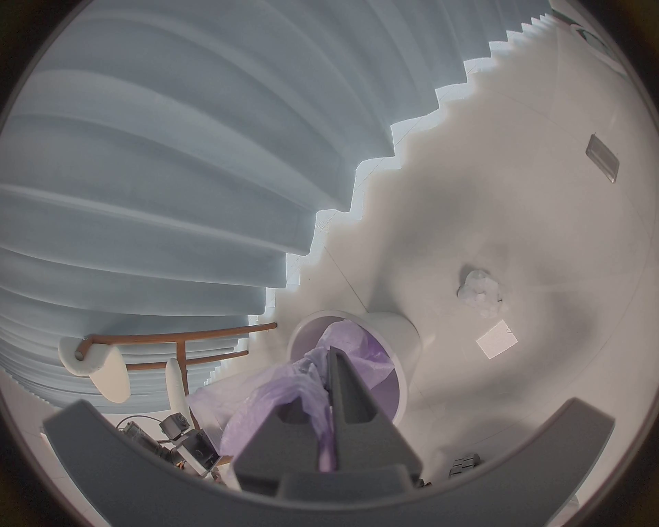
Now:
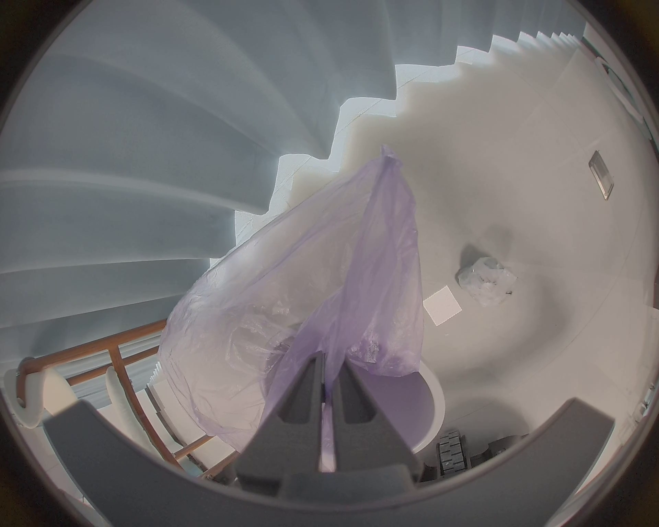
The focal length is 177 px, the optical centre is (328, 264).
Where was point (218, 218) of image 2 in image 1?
[273, 258]
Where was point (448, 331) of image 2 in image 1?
[456, 346]
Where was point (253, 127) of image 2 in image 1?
[294, 194]
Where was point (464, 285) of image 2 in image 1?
[463, 300]
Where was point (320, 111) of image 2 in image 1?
[337, 179]
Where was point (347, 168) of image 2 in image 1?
[364, 216]
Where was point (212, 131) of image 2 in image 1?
[267, 199]
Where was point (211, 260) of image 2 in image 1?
[267, 289]
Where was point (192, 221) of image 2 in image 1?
[254, 258]
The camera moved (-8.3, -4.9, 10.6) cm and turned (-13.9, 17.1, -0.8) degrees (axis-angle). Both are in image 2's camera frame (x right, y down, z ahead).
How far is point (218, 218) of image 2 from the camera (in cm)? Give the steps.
Same point in image 1: (273, 258)
Lens distortion: too large to triangulate
Estimated depth ≈ 42.1 cm
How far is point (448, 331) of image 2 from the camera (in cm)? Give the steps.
Same point in image 1: (456, 346)
Lens distortion: too large to triangulate
Estimated depth ≈ 32.0 cm
